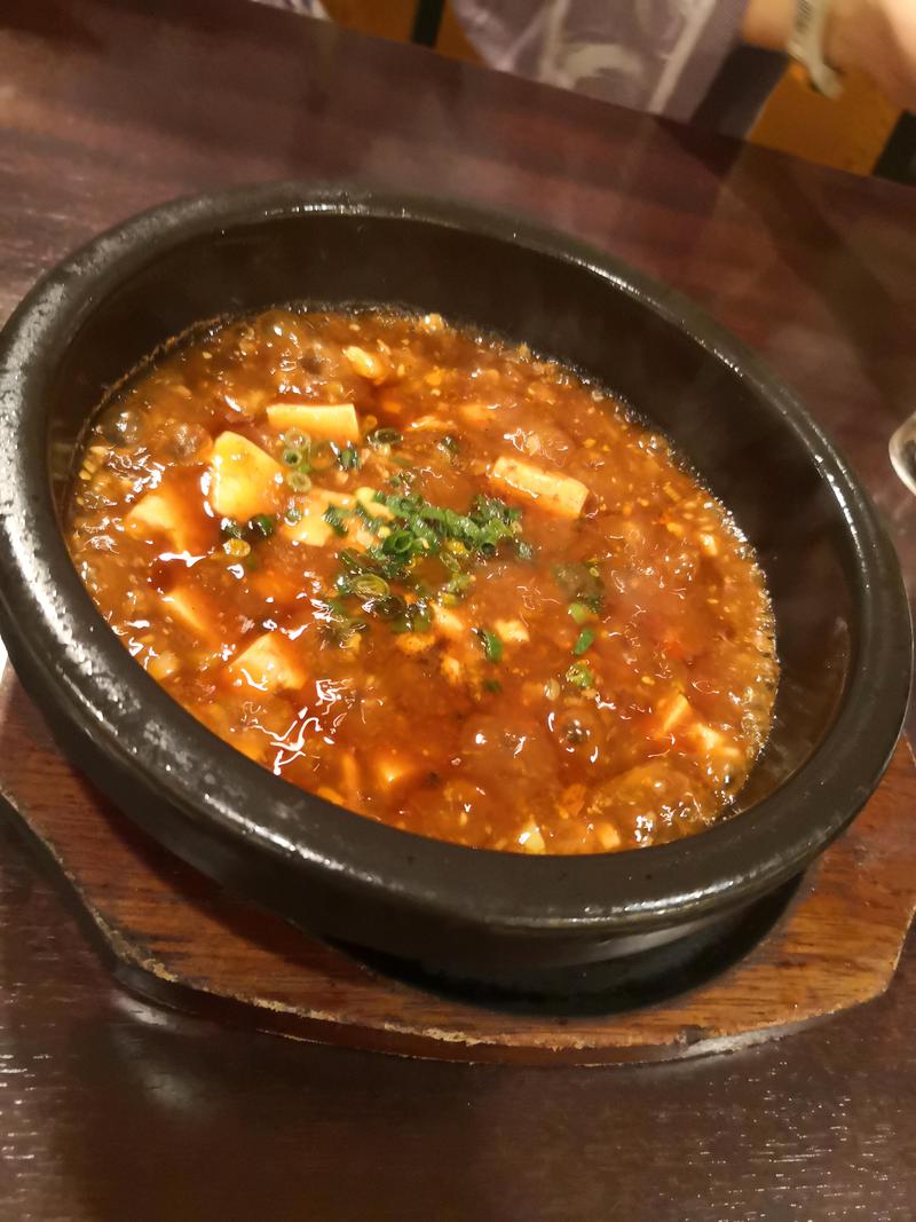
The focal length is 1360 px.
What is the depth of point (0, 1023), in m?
0.214
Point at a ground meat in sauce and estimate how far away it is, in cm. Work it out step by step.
Pixel: (431, 583)
Edges: (93, 426), (763, 734)
Size in the image = √((763 - 93)² + (734 - 426)²) = 737 px
Real size ≈ 14.0 cm
Distance from the camera = focal length · real size / size in the image = 1360 · 14.0 / 737 = 25.8 cm
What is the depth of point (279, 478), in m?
0.263
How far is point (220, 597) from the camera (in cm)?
24.5
